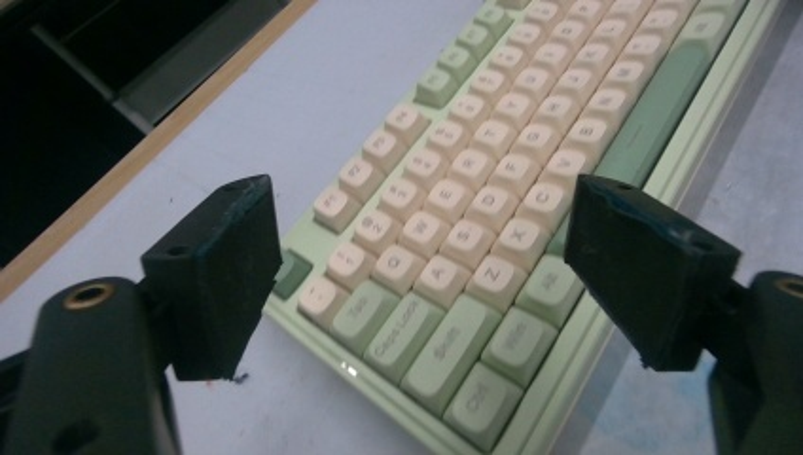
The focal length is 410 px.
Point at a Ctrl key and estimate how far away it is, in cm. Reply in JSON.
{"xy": [480, 410], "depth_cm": 12.7}
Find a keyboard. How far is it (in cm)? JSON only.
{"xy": [430, 298], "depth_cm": 15.7}
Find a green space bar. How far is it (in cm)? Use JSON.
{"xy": [633, 152], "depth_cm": 15.9}
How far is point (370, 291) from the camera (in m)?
0.16
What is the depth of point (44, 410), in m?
0.05
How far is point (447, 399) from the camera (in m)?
0.14
